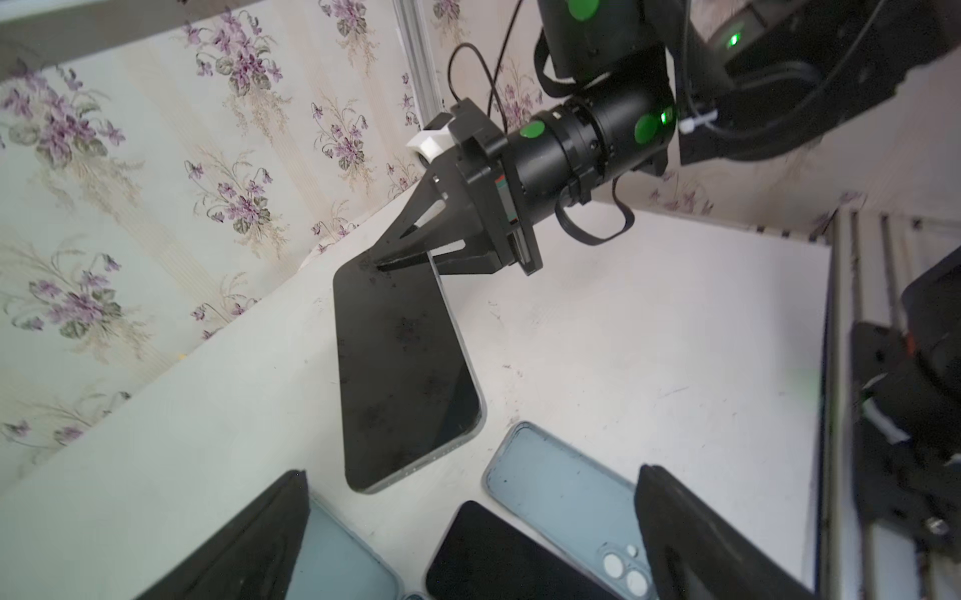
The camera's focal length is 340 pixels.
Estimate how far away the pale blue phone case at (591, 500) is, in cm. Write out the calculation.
Actual span ≈ 7.6 cm
Opposite edges: (559, 549), (612, 471)
Span in pixels = √((612 − 559)² + (549 − 471)²) = 94 px
Distance = focal length × actual span ÷ span in pixels = 340 × 7.6 ÷ 94 = 27.5 cm
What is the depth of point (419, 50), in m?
0.698
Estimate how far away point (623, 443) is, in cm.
31.9
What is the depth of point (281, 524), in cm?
8.3
